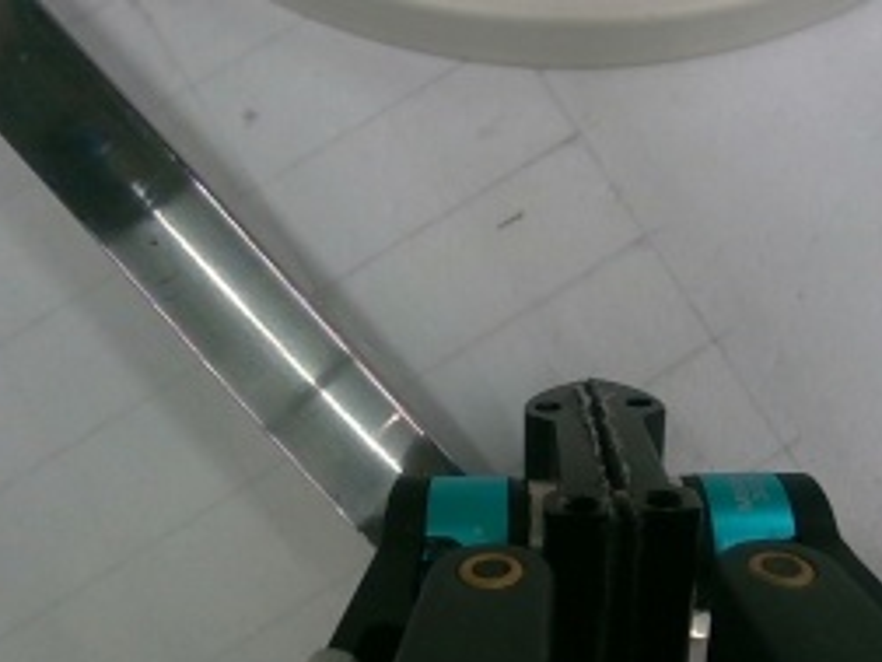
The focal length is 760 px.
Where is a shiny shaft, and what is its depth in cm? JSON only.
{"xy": [103, 159], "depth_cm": 11.5}
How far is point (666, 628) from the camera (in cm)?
7.6
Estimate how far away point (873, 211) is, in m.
0.120
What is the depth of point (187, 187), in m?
0.117
